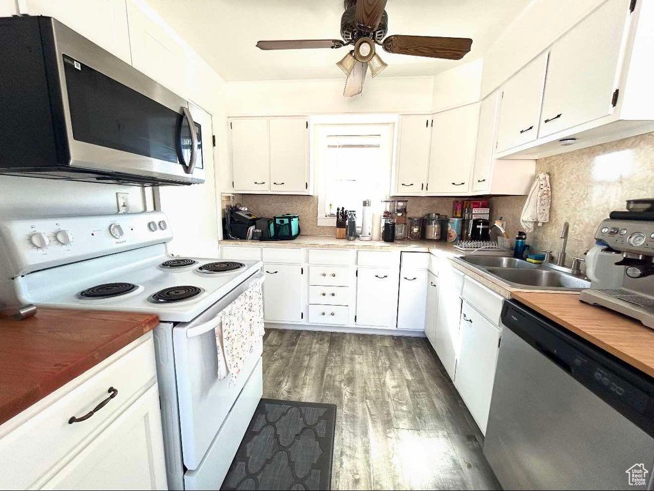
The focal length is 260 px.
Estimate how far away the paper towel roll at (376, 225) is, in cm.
266.8
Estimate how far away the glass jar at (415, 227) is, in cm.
277.1
